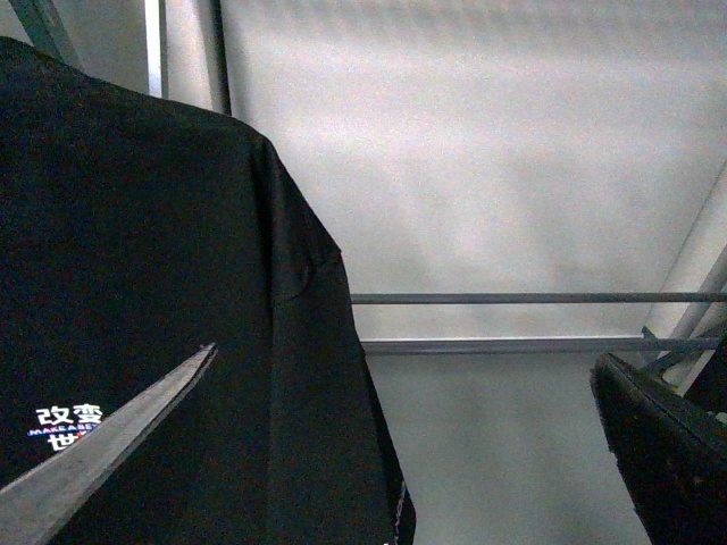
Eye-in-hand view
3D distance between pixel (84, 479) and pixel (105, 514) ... 0.6 cm
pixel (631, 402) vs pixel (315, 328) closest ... pixel (631, 402)
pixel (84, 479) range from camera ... 6.2 cm
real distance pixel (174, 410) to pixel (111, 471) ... 1.5 cm
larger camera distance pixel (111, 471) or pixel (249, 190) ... pixel (249, 190)
